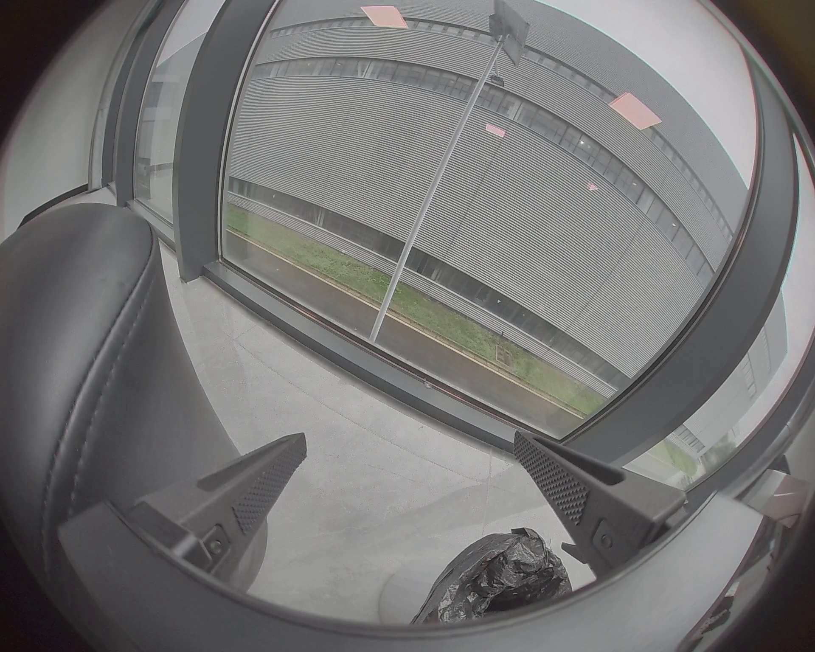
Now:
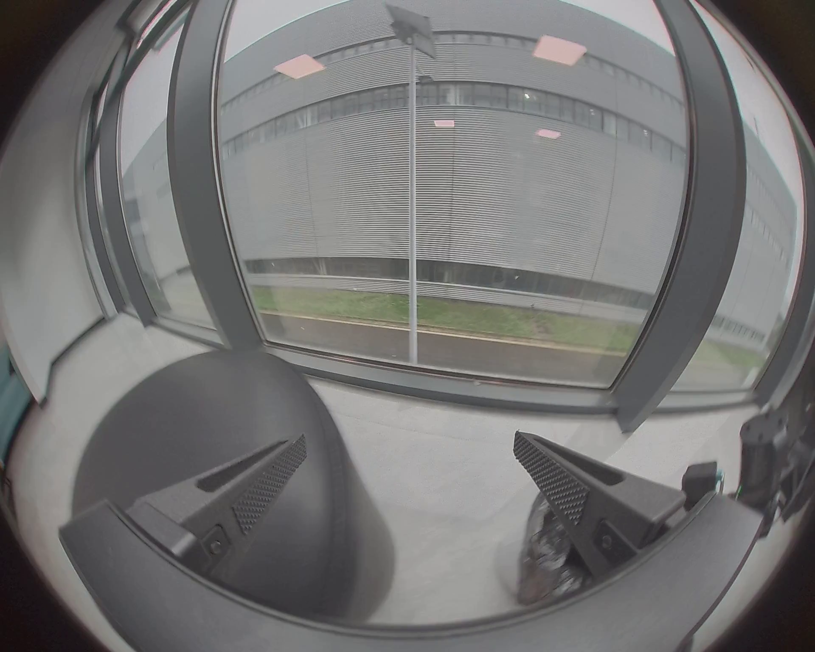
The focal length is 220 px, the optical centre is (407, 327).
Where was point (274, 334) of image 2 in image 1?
[233, 255]
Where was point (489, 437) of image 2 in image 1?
[420, 450]
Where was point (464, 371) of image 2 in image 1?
[418, 368]
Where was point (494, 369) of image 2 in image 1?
[450, 378]
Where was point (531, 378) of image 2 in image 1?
[485, 402]
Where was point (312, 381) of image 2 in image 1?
[249, 316]
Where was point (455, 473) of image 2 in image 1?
[367, 478]
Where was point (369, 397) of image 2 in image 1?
[304, 358]
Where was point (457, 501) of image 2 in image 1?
[359, 511]
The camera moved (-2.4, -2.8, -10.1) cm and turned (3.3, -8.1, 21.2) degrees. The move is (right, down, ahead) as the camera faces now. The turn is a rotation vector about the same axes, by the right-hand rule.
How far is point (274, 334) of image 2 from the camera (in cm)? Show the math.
In image 1: (233, 255)
Lens distortion: too large to triangulate
Estimated depth ≈ 85.2 cm
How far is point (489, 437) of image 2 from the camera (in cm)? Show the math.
In image 1: (420, 450)
Lens distortion: too large to triangulate
Estimated depth ≈ 57.3 cm
